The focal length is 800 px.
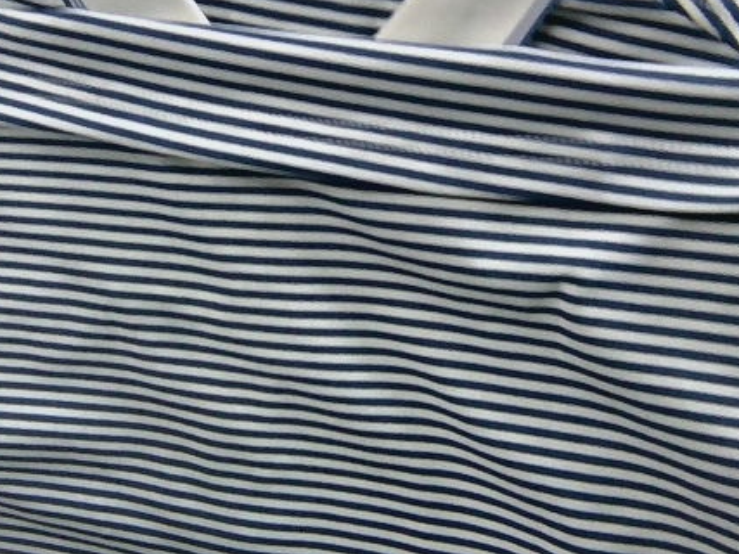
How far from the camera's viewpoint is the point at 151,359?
0.30 m

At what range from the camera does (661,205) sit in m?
0.25

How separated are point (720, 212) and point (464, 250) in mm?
80

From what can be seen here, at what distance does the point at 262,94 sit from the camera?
0.879 ft

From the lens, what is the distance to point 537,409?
0.913 feet

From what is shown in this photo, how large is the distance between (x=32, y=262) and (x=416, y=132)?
6.22 inches

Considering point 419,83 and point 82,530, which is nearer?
point 419,83

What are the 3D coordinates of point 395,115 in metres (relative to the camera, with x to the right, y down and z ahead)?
(0.008, -0.053, 0.262)

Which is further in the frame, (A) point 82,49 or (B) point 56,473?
(B) point 56,473

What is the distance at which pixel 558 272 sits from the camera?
0.864ft

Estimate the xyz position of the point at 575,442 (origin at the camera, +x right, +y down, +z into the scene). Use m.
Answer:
(0.070, 0.056, 0.278)

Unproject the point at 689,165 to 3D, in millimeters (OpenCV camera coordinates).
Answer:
(99, -35, 250)

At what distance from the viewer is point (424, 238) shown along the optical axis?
26.9 cm

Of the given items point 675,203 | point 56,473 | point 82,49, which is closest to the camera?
point 675,203

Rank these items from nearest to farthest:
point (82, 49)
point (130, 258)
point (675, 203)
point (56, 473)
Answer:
point (675, 203)
point (82, 49)
point (130, 258)
point (56, 473)

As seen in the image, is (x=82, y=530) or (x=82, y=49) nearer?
(x=82, y=49)

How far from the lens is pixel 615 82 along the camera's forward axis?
0.808 feet

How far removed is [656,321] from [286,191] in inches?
5.16

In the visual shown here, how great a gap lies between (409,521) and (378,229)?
0.364 ft

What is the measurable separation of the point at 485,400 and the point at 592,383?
0.04 meters

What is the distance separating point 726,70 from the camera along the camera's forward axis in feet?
0.79

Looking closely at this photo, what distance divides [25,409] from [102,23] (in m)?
0.15

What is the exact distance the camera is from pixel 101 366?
308 millimetres
